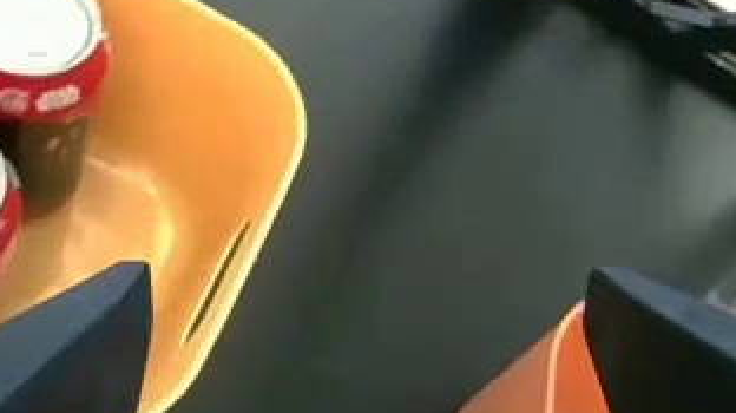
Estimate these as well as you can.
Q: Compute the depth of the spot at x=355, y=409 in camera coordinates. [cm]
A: 39.6 cm
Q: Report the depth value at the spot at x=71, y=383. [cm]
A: 7.7 cm
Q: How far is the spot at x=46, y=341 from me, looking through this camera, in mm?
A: 76 mm
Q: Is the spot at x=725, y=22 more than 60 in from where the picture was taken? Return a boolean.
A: False
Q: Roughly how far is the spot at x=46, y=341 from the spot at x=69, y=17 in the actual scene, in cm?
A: 23.9 cm
